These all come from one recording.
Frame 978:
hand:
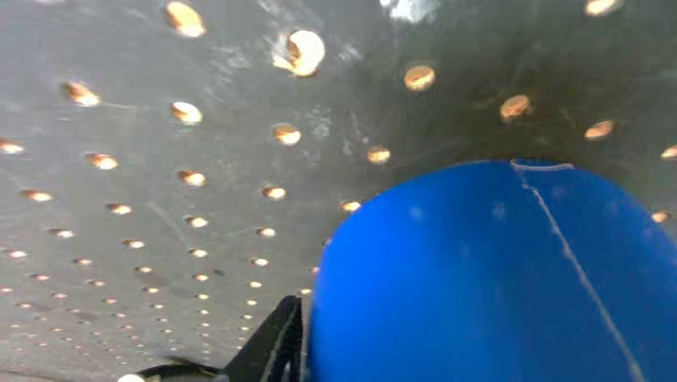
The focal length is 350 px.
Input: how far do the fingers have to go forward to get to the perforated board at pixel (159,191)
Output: 0.009 m
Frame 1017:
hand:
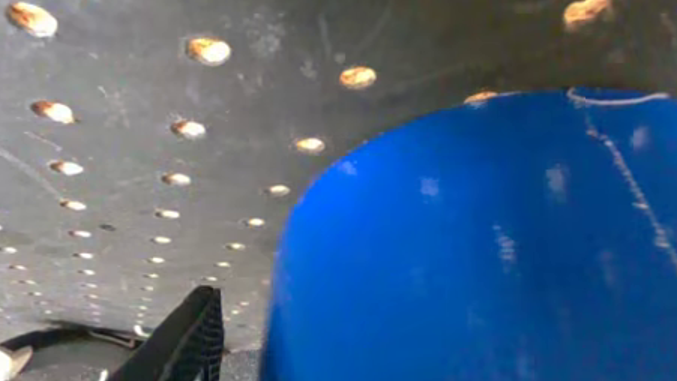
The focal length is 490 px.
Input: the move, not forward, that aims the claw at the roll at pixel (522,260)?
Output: right 0.030 m, up 0.030 m
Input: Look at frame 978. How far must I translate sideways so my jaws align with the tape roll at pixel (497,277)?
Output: right 0.026 m
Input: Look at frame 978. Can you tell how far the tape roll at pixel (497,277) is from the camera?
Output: 0.055 m
